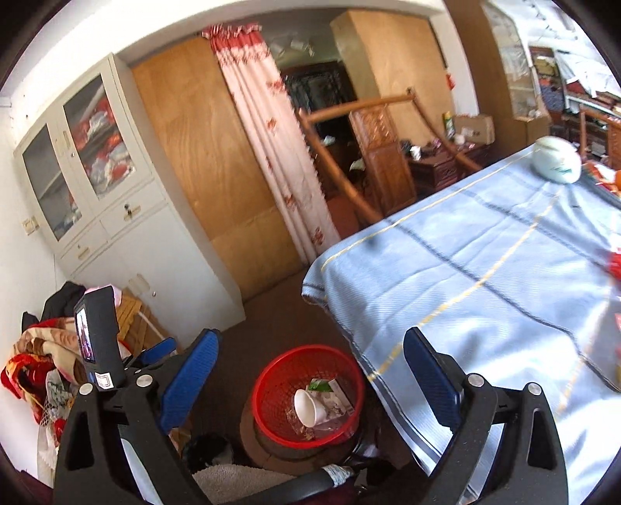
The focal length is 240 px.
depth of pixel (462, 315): 18.2 centimeters
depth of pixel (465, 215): 30.5 centimeters
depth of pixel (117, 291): 87.7 centimeters
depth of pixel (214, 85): 107.5 centimeters
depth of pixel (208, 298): 127.5 centimeters
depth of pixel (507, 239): 24.1 centimeters
